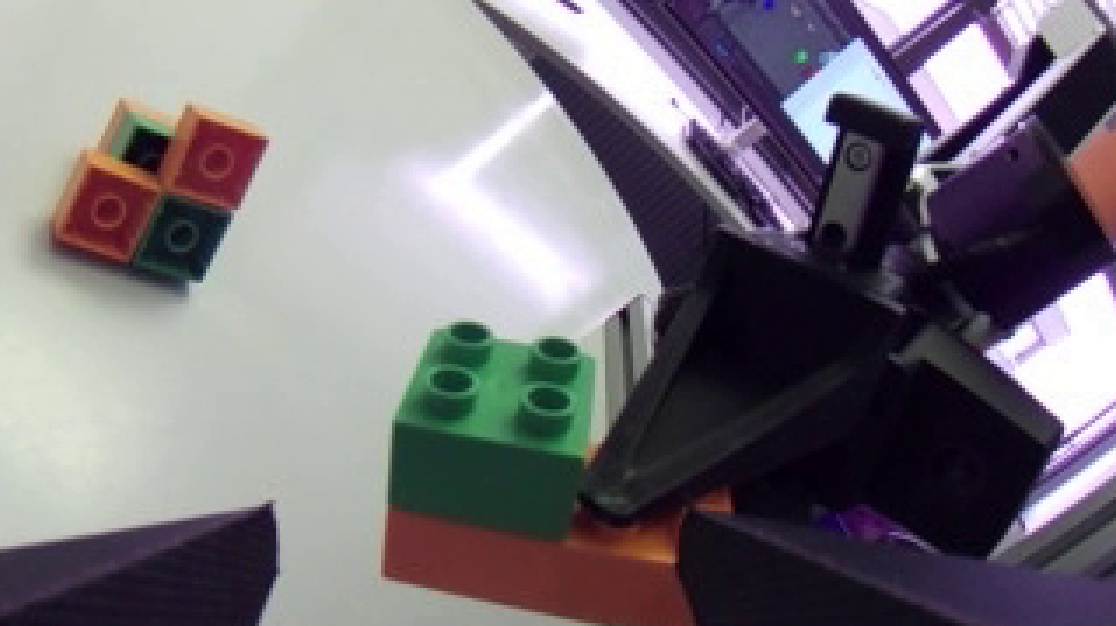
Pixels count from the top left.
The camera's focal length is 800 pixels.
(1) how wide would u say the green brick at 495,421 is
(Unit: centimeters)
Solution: 3.0
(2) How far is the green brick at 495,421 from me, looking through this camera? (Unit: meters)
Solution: 0.127
